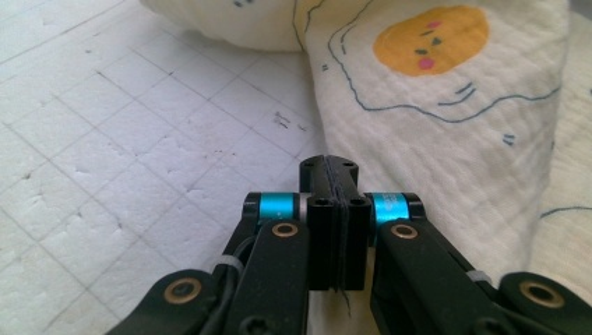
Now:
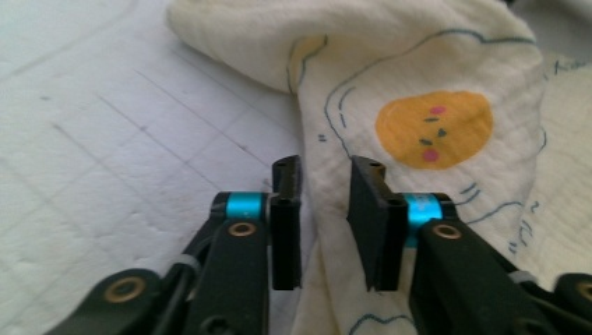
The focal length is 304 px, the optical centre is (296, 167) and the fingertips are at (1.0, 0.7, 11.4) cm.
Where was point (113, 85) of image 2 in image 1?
[144, 40]
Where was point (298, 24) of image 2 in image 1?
out of view
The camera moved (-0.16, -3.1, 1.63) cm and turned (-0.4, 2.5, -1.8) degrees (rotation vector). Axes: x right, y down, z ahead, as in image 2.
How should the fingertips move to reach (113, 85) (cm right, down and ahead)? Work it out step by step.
Match in image 1: (144, 40)
Lens distortion: small
Without the rotation = (144, 40) rotated by (0.4, -2.5, 1.8) degrees = (131, 29)
Disparity in y = 29 − 85 = -56 px
Pixels from centre = 29 − 167 = -138 px
Depth = (focal length × move down − pixels from centre × move ahead) / disparity = (304 × (-3.1) − (-138) × 1.63) / (-56) = (-942.4 − (-224.94)) / (-56) = -717.46 / (-56) = 12.8 cm
Right of the camera = (x − centre x) × depth / focal length = (113 − 296) × 12.8 / 304 = -7.7 cm
Down from the camera = (y − centre y) × depth / focal length = (85 − 167) × 12.8 / 304 = -3.5 cm
Offset = (right, down, depth) − fingertips = (-7.7, -3.5, 12.8) − (1.0, 0.7, 11.4) = (-8.7, -4.2, 1.4) cm
Between the fingers? no
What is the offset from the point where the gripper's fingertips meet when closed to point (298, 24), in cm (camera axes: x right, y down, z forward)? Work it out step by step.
Match in image 1: out of view, so can't triangulate
Estimated depth ≈ 11.1 cm
Right of the camera = (x − centre x) × depth / focal length = (298 − 296) × 11.1 / 304 = 0.1 cm
Down from the camera = (y − centre y) × depth / focal length = (24 − 167) × 11.1 / 304 = -5.2 cm
Offset = (right, down, depth) − fingertips = (0.1, -5.2, 11.1) − (1.0, 0.7, 11.4) = (-0.9, -5.9, -0.3) cm
Between the fingers? no
